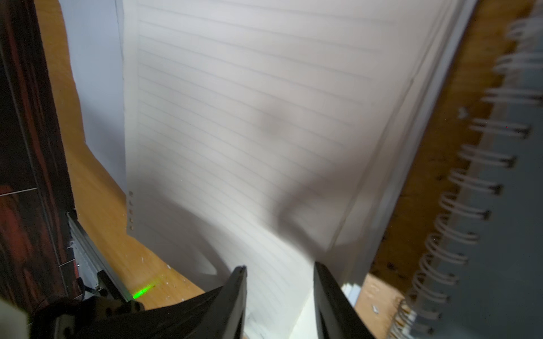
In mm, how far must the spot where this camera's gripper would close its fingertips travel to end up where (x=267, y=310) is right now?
61

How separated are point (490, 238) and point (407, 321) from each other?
0.162 ft

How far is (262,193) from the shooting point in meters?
0.114

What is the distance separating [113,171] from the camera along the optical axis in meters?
0.247

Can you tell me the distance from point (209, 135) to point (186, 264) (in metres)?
0.124

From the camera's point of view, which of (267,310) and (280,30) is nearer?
(280,30)

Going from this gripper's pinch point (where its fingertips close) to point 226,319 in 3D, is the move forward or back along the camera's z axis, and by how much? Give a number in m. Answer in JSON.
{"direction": "back", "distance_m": 0.033}

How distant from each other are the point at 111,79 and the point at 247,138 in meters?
0.181

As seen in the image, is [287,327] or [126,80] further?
[126,80]

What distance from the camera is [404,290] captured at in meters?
0.086

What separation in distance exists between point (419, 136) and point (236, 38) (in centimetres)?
9.3

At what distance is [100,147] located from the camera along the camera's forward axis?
0.254 m

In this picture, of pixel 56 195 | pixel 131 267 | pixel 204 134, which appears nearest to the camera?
pixel 204 134

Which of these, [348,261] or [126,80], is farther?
[126,80]

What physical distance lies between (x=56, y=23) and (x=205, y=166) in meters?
0.316

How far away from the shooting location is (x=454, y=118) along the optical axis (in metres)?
0.066

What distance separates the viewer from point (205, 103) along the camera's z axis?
0.118 m

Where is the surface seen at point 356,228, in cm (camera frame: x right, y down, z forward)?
(4.0, 2.7, 9.2)

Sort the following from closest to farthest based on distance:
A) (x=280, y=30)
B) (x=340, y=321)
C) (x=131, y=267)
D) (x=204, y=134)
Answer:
(x=340, y=321) → (x=280, y=30) → (x=204, y=134) → (x=131, y=267)

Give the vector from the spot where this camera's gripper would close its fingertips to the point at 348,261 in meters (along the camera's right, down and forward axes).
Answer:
(0.038, -0.006, 0.002)

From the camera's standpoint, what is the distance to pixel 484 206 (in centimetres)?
6.3

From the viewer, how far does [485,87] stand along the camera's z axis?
0.198 ft

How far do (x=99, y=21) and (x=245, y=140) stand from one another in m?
0.200

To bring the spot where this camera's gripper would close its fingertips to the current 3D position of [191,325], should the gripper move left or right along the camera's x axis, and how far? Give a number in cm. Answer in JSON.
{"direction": "left", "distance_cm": 4.6}

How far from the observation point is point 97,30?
0.185m

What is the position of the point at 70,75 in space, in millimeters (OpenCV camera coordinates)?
(-283, -120, 264)

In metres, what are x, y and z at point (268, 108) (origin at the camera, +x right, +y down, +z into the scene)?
(-0.003, -0.029, 0.098)
